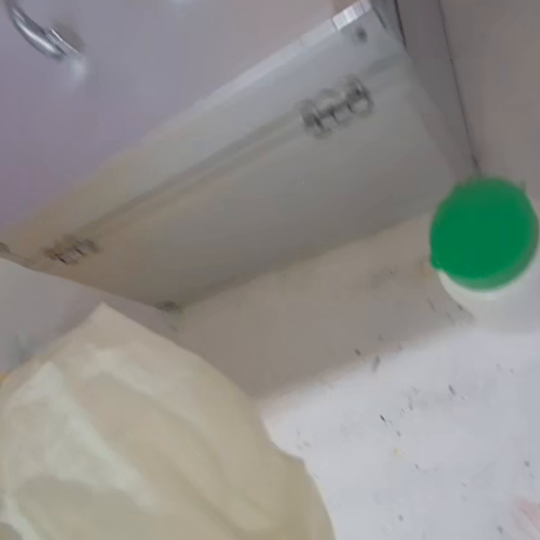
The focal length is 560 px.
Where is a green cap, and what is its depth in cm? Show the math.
Location: (484, 224)
Endpoints: (430, 233), (538, 233)
Size in the image = 538 - 430 = 108 px
Physical size ~ 4.0 cm
Depth = focal length * physical size / size in the image = 560 * 4.0 / 108 = 20.7 cm
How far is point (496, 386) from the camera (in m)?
0.31
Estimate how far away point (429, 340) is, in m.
0.33
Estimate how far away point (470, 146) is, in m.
0.33
